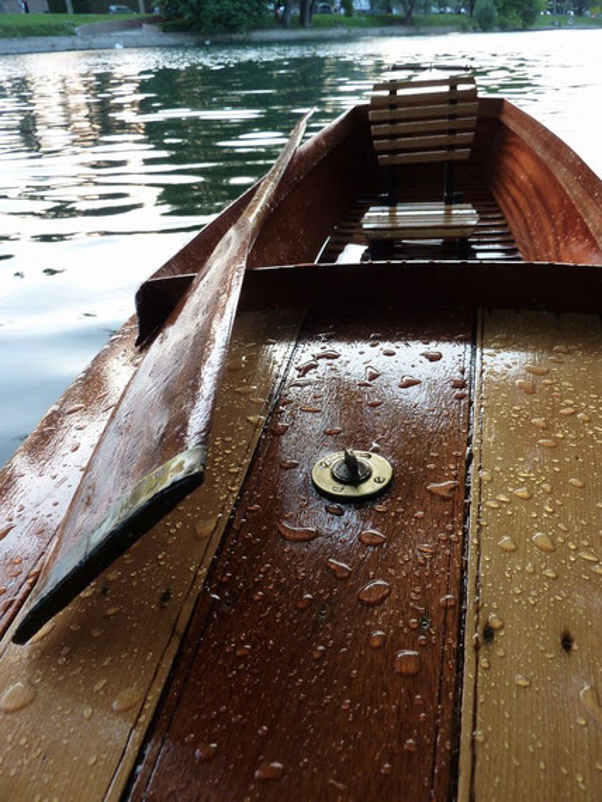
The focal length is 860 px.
Question: Quick one: depth of the metal paddle tip at pixel column 113, row 538?
Answer: 52.8 centimetres.

Question: what depth is the round metal plate at pixel column 349, row 488 at
Answer: 67.4 centimetres.

Question: Of the point at column 417, row 432 and the point at column 515, row 329, is the latter farther from the camera? Return a boolean.
Answer: True

Question: From where this photo was taken, how far away is the point at column 495, row 283?
Answer: 90.8 centimetres.

